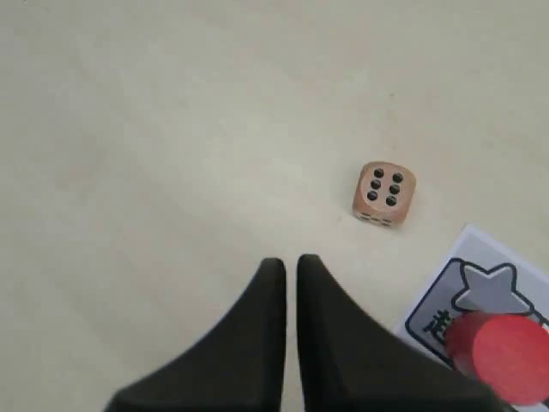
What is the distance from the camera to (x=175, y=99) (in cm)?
29.6

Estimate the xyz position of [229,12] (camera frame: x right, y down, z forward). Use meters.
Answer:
(-0.032, -0.128, 0.308)

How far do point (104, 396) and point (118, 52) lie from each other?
0.758 feet

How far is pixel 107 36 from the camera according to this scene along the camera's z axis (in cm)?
32.0

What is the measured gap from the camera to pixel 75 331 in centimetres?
26.2

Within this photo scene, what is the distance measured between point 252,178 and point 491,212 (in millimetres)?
141

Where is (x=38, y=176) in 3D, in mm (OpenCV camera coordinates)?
(-163, -9, 296)

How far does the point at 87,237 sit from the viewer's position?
278mm

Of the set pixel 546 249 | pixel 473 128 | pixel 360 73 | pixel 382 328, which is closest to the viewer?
pixel 382 328

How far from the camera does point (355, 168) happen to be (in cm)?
26.1

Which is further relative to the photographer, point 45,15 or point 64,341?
point 45,15

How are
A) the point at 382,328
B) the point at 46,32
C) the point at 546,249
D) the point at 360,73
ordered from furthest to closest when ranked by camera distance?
the point at 46,32 > the point at 360,73 > the point at 546,249 > the point at 382,328

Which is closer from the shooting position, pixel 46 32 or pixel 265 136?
pixel 265 136

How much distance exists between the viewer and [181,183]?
0.910ft

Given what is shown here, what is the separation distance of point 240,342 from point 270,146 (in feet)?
0.69

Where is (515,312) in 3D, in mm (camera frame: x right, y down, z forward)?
(128, 65, 225)

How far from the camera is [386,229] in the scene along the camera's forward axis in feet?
0.81

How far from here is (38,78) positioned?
1.047 feet

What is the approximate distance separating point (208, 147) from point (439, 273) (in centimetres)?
16.1

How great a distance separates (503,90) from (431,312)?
140mm

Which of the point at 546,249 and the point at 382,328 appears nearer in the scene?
the point at 382,328

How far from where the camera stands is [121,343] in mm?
255

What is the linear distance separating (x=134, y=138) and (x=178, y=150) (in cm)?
3.4
